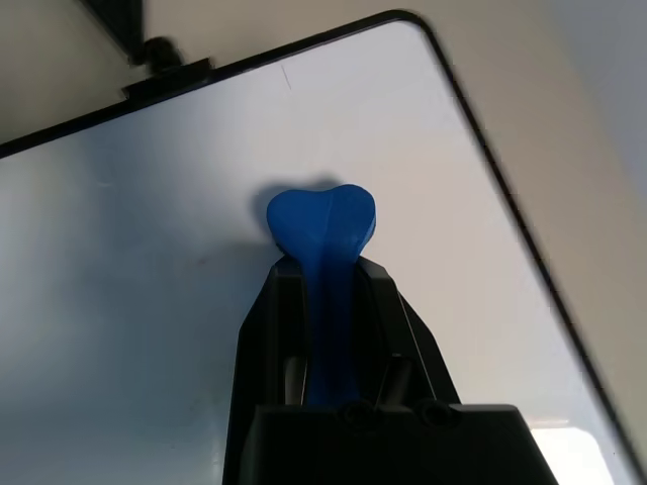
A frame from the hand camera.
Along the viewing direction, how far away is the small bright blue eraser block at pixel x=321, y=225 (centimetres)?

13.2 cm.

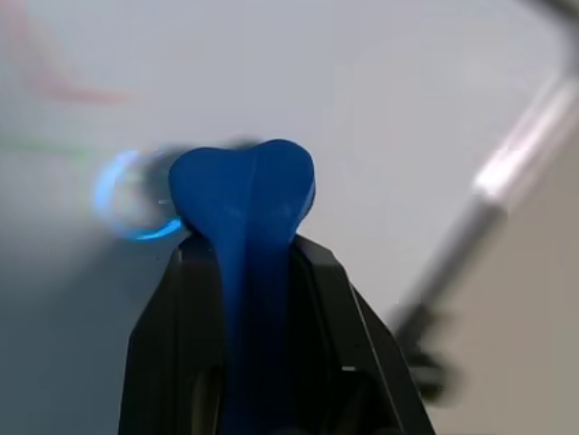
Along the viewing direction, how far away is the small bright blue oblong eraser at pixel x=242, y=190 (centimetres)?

13.5 cm.

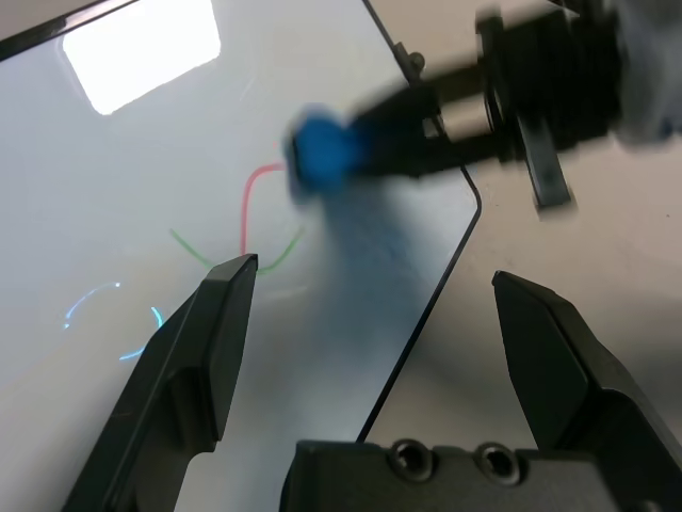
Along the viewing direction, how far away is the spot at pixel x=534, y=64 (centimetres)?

16.6 cm.

